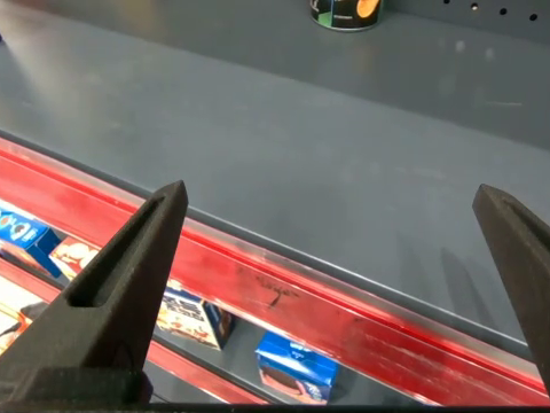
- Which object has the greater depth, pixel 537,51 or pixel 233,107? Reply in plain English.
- Of the two, pixel 537,51 and pixel 233,107, the farther is pixel 537,51.
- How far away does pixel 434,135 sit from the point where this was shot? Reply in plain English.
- From the lens, pixel 434,135 is about 0.233 metres away.
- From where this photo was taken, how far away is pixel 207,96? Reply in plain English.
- Pixel 207,96 has a depth from the camera of 0.270 metres.
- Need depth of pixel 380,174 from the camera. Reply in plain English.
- The image puts pixel 380,174 at a depth of 0.213 metres.
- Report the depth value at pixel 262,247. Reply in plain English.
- From where the picture was taken, pixel 262,247 is about 0.186 metres away.
